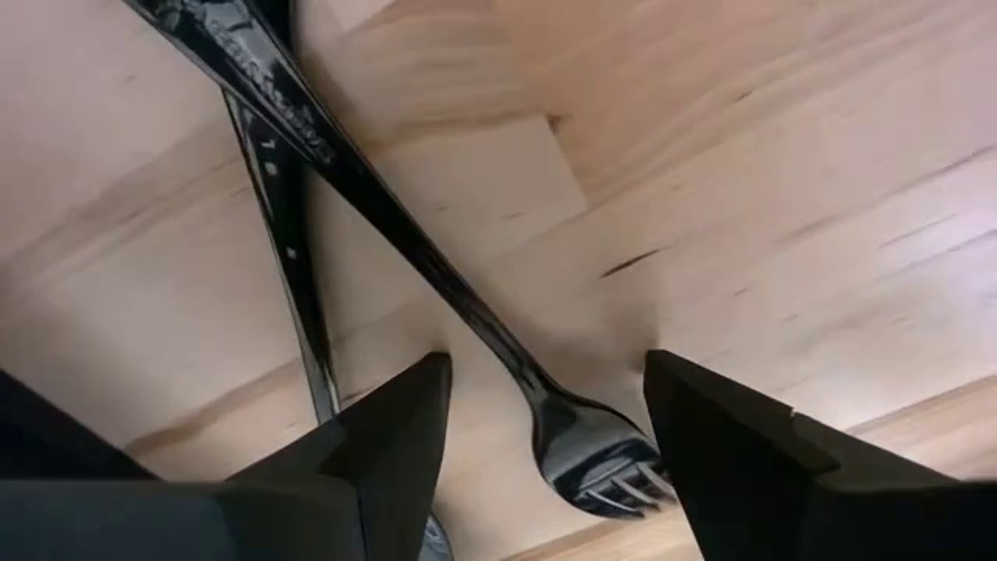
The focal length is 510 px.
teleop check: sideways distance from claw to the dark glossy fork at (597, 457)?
Just about 12 mm right.
